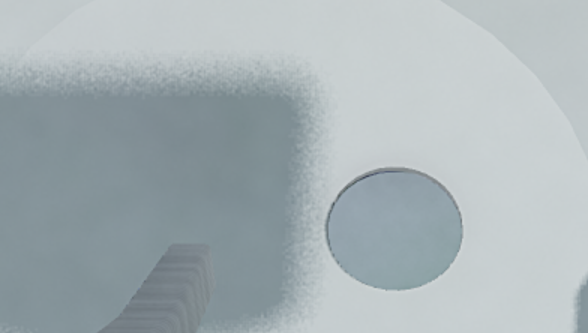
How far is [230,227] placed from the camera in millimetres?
156

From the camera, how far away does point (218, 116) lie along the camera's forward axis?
14.7 centimetres

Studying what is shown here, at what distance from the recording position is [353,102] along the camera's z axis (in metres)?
0.142

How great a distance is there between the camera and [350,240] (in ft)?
0.496

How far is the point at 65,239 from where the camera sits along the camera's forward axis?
162 mm

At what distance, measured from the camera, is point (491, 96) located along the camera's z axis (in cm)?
13.8

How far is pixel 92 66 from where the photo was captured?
14.7cm
